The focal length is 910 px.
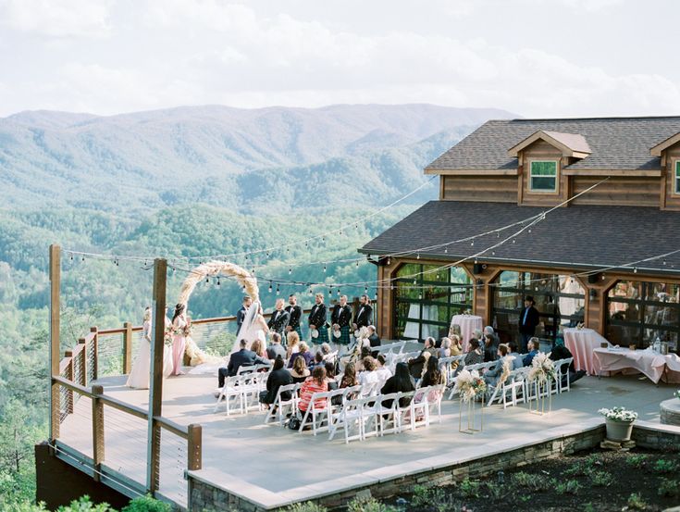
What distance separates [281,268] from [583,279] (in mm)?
53792

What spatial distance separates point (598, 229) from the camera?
20812 mm

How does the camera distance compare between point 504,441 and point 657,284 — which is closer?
point 504,441

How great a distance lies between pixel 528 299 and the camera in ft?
66.1

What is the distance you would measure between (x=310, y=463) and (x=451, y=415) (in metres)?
3.79

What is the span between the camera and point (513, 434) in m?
14.0

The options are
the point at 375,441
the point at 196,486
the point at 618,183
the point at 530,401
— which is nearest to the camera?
the point at 196,486

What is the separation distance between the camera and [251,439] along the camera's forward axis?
13.8m

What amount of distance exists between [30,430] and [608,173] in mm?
42259

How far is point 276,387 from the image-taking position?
14.6m

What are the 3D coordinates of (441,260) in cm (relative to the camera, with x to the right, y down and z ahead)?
(249, 11, 2214)

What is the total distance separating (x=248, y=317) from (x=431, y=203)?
8282 mm

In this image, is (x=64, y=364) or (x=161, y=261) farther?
(x=64, y=364)

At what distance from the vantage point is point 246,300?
1981cm

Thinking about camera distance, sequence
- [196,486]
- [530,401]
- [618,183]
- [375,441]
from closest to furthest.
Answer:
[196,486] → [375,441] → [530,401] → [618,183]

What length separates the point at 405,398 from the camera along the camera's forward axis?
14445 mm

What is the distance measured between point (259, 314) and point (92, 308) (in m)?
57.4

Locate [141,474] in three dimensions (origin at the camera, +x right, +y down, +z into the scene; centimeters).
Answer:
(-277, 304, 1262)

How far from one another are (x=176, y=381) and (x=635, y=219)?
10.9m

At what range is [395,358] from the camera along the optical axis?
1800 centimetres

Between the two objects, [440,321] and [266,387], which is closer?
[266,387]

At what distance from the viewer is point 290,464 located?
1239 cm

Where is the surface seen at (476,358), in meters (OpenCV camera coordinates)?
(2.53, 1.91, 16.83)
